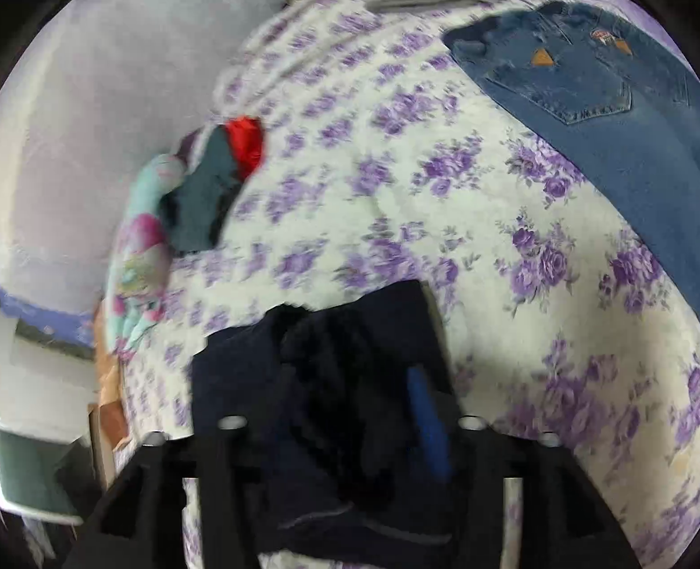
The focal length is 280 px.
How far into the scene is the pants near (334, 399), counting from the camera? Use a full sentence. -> The estimated depth of the pants near (334, 399) from the camera is 16 cm.
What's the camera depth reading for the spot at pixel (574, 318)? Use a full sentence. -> The spot at pixel (574, 318) lies at roughly 12 cm from the camera.
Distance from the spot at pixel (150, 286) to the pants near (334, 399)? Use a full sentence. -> The distance from the pants near (334, 399) to the spot at pixel (150, 286) is 44 cm.
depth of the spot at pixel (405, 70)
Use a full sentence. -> The distance from the camera to the spot at pixel (405, 70) is 25 cm.
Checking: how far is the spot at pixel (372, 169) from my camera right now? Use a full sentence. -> From the lens, the spot at pixel (372, 169) is about 24 cm away.
